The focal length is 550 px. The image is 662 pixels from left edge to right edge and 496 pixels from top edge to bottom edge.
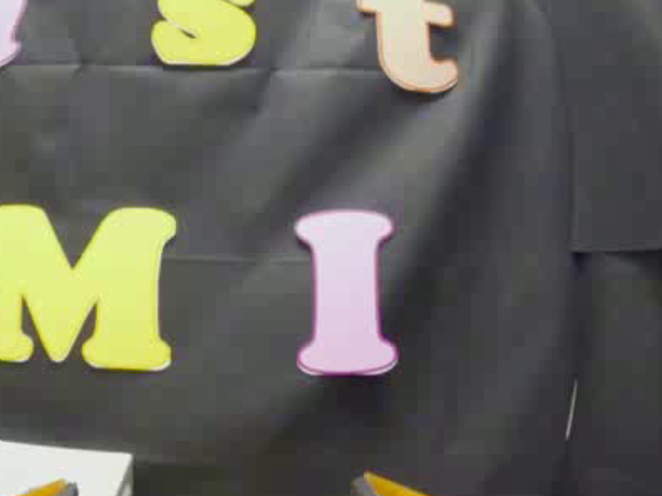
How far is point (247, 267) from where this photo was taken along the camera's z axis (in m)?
0.889

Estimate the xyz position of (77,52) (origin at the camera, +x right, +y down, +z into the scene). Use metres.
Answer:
(-0.445, -0.424, 0.857)

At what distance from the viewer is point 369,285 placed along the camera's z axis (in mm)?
918

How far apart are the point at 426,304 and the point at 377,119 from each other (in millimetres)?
385

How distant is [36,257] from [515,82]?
3.259 ft

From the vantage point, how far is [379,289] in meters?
0.919

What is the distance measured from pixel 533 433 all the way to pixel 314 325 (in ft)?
1.629

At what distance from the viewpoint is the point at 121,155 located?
0.868m

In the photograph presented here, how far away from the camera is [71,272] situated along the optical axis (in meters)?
0.814

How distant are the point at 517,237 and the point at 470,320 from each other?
0.198m

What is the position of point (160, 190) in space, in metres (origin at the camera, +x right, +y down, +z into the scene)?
(-0.289, -0.115, 0.882)

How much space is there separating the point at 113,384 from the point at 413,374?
20.33 inches

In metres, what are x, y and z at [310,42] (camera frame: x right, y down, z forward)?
(-0.020, -0.445, 0.966)

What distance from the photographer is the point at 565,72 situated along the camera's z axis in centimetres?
100.6

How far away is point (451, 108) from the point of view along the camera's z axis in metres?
0.991

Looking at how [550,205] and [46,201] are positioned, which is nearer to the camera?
[46,201]

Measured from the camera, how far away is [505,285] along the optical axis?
955 millimetres

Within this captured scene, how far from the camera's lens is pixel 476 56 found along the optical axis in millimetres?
1013

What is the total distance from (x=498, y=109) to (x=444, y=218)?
0.288m
